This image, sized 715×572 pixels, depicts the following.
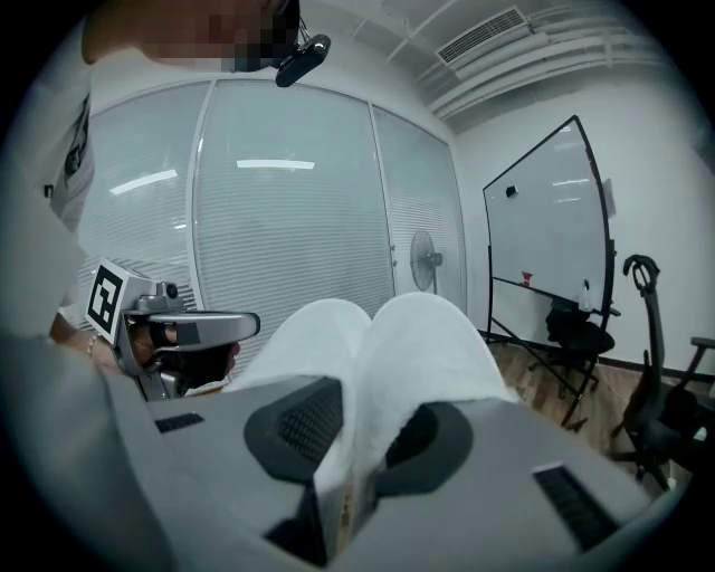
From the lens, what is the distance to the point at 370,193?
3.213 ft

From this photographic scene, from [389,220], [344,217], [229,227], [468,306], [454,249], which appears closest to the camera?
[229,227]

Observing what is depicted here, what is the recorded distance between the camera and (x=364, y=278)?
39.72 inches

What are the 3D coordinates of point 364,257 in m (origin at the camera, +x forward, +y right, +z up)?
(0.997, -0.013, 0.173)

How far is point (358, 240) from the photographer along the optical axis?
96.6 centimetres

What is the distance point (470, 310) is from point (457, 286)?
0.475 metres

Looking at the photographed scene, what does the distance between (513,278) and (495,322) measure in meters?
0.518

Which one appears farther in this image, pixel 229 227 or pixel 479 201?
pixel 479 201

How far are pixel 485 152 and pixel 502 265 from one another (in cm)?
127.6

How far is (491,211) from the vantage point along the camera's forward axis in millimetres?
1250

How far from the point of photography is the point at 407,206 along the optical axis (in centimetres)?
114.3

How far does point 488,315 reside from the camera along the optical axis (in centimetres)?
149.4

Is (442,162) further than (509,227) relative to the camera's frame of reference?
Yes

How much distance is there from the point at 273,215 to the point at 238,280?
0.353m

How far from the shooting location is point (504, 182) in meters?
0.948

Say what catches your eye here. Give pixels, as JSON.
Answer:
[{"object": "slippers", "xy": [416, 355]}]

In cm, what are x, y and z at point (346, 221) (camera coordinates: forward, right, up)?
(91.9, -11.5, 36.9)

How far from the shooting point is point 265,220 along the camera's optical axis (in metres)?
0.704
